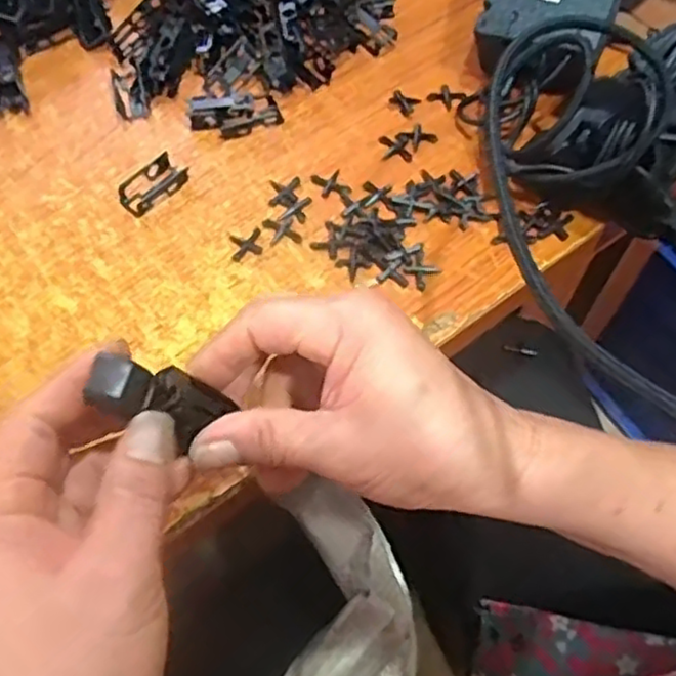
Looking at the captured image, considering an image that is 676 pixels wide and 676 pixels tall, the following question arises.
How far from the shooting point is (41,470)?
241 mm

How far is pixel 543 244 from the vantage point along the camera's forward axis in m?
0.399

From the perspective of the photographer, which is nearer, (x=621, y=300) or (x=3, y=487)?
(x=3, y=487)

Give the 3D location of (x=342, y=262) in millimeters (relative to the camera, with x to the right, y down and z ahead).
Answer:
(3, -41, 391)

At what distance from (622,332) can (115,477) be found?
0.780 m

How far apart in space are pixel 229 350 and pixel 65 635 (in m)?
0.114

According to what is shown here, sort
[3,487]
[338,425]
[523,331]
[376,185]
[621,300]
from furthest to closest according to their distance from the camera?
[621,300], [523,331], [376,185], [338,425], [3,487]

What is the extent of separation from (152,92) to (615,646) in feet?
1.458

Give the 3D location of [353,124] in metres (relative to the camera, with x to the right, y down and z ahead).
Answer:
(0.010, -0.131, 0.442)

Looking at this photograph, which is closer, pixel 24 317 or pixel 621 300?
pixel 24 317

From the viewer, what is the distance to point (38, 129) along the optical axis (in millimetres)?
447

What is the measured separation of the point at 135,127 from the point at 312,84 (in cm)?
11.4

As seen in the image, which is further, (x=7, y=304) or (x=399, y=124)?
(x=399, y=124)

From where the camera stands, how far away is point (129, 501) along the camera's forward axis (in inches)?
9.26

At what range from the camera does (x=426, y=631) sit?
72.7 cm

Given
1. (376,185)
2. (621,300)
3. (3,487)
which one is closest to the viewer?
(3,487)

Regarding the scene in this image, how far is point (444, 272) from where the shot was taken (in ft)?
1.273

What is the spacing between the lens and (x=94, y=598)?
21.1cm

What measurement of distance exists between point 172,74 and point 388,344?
0.280 meters

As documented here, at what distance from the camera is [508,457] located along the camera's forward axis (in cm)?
26.0

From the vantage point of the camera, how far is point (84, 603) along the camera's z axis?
20.9cm

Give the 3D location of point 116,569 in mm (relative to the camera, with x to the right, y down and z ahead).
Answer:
(-68, 71, 219)

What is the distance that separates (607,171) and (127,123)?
0.283 meters
